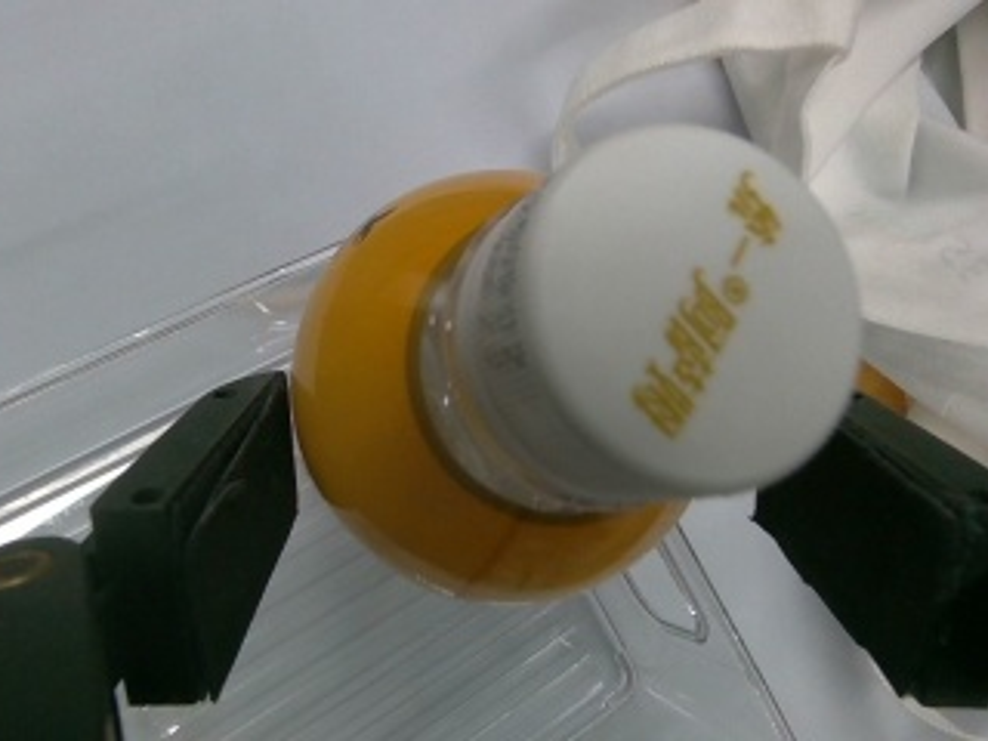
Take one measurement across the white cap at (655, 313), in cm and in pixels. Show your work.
Real span ~ 2.7 cm
Edge pixels: (635, 134), (677, 496)
Apparent span = sqrt((677 - 635)**2 + (496 - 134)**2) = 364 px
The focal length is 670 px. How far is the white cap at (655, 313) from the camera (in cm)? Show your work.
Depth = focal length * real span / apparent span = 670 * 2.7 / 364 = 5.0 cm
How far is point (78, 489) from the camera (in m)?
0.19
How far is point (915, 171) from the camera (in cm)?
22.9
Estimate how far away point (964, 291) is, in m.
0.21
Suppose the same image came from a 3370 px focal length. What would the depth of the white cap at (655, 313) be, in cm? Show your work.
Depth = focal length * real span / apparent span = 3370 * 2.7 / 364 = 25.0 cm
